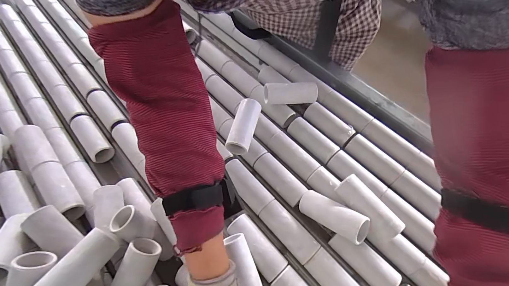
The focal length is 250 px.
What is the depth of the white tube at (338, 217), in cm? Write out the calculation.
Edges: (300, 200), (367, 234)
Real size ~ 11.3 cm
Apparent size = sqrt((367 - 300)**2 + (234 - 200)**2) = 75 px
Depth = focal length * real size / apparent size = 250 * 11.3 / 75 = 37.7 cm
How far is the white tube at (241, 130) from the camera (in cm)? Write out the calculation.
Edges: (253, 99), (234, 154)
Real size ~ 10.7 cm
Apparent size = sqrt((253 - 234)**2 + (154 - 99)**2) = 58 px
Depth = focal length * real size / apparent size = 250 * 10.7 / 58 = 46.1 cm
